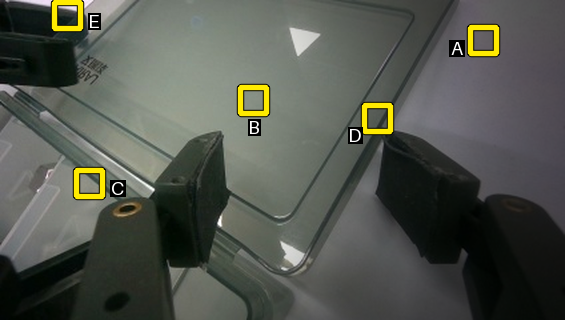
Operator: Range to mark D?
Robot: about 11.8 centimeters
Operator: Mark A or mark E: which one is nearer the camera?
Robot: mark A
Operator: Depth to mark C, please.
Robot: about 12.4 centimeters
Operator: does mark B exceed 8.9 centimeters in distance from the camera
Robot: yes
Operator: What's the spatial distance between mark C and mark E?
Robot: about 12.9 centimeters
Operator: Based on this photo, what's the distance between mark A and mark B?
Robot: about 9.9 centimeters
